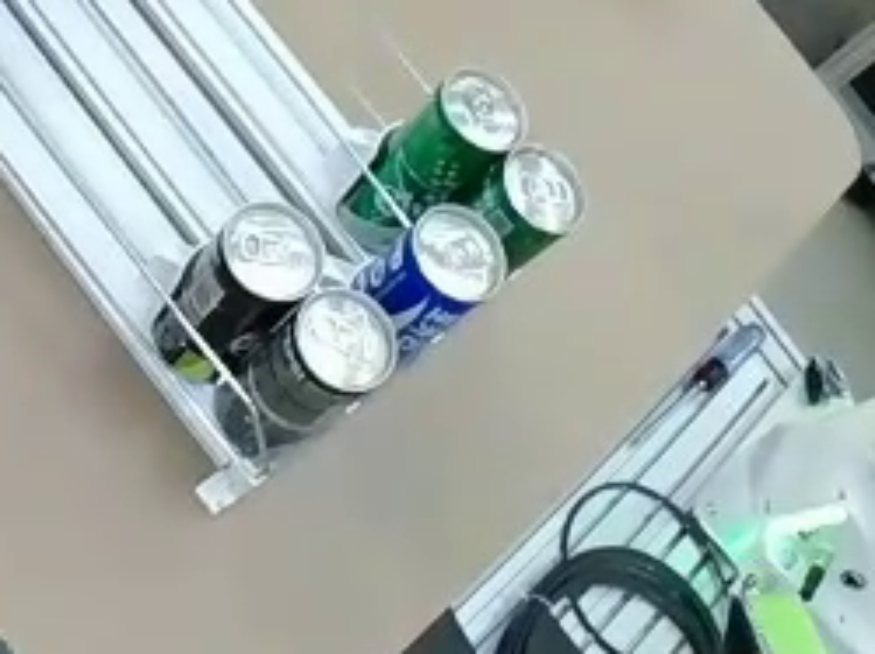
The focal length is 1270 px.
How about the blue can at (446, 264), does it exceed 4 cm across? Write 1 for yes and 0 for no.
1
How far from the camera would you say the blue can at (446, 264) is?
roughly 60.5 cm
